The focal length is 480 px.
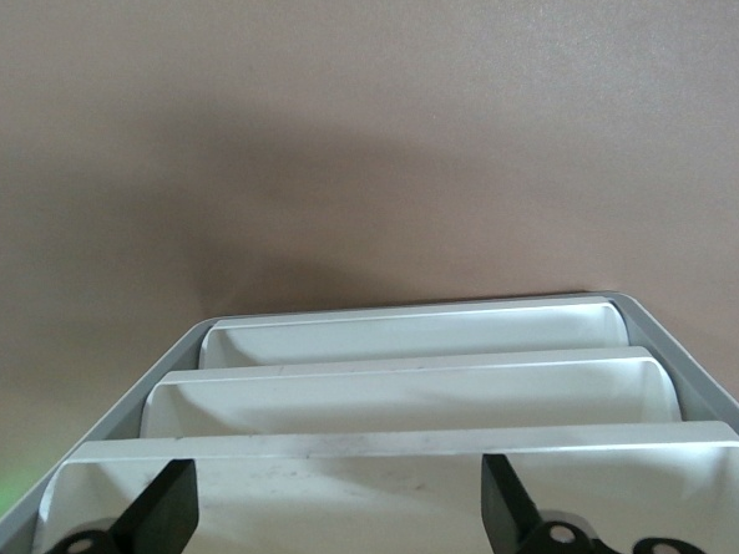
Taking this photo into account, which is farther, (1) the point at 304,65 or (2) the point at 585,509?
(1) the point at 304,65

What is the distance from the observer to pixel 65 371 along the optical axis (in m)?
0.368

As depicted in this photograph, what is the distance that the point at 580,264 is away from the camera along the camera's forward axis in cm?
29.2

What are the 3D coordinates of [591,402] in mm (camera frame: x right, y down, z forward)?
(105, 60, 226)

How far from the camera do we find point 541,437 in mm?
163

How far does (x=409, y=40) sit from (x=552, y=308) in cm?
16.9

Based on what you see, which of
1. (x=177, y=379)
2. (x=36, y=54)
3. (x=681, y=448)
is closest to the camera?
(x=681, y=448)

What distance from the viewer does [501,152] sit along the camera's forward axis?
27.2 centimetres

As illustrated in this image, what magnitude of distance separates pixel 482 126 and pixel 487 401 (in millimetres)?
148

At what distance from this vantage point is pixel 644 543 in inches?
3.89

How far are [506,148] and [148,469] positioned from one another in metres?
0.236

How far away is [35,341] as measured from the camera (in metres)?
0.360

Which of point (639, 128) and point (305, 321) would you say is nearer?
point (639, 128)

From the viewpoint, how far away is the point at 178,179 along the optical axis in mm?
299

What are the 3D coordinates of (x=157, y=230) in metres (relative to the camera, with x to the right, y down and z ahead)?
(-0.138, -0.030, 0.314)

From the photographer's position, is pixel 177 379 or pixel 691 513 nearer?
pixel 691 513

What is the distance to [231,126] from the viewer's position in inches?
11.15

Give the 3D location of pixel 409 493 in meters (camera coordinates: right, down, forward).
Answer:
(0.014, 0.078, 0.171)

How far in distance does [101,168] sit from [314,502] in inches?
9.65

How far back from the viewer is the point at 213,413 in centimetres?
25.6

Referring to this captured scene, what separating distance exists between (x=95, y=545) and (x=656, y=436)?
163mm

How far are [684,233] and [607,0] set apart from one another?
13.5 centimetres

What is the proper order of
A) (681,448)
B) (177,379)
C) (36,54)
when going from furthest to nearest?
(36,54) > (177,379) > (681,448)
